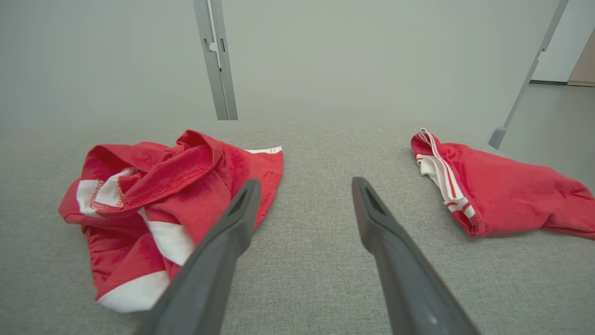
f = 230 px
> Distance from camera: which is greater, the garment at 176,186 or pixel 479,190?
Pixel 479,190
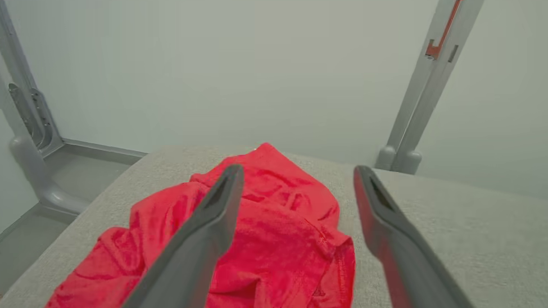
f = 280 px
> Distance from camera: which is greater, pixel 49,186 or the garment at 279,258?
Pixel 49,186
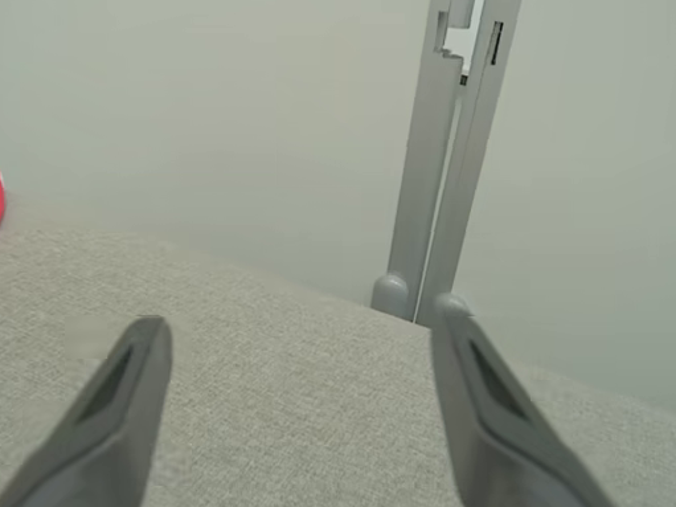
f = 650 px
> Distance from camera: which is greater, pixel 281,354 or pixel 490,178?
Pixel 490,178
